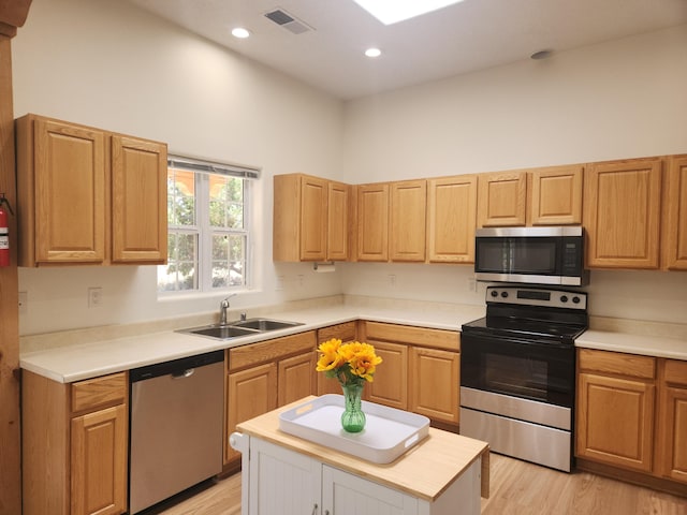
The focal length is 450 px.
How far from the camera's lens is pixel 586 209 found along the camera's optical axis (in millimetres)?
3217

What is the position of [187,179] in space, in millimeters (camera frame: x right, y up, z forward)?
(-1201, 599, 3480)

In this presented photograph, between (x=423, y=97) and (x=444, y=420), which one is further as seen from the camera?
(x=423, y=97)

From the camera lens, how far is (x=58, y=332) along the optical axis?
103 inches

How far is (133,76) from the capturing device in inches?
117

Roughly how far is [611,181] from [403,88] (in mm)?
2182

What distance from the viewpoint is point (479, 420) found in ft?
11.2

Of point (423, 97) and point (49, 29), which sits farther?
point (423, 97)

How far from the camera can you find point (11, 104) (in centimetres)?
235

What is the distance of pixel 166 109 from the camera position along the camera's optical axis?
3.18 metres

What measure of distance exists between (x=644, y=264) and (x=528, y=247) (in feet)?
2.42

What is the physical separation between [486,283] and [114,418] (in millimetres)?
3023

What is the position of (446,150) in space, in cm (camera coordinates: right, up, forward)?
(96, 100, 424)

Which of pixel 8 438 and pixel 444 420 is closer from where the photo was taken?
pixel 8 438

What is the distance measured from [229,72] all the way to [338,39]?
92 cm

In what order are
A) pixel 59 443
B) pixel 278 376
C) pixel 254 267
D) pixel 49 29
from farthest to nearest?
pixel 254 267
pixel 278 376
pixel 49 29
pixel 59 443

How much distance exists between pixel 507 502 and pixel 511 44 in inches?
127

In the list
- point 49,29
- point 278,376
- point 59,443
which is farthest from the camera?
point 278,376

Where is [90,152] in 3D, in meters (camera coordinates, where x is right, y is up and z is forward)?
(-1.35, 0.56, 2.42)

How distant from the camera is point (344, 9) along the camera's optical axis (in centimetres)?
299

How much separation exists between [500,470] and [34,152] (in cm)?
337

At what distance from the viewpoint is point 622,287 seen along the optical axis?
340 cm

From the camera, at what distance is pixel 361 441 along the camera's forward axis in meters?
1.73
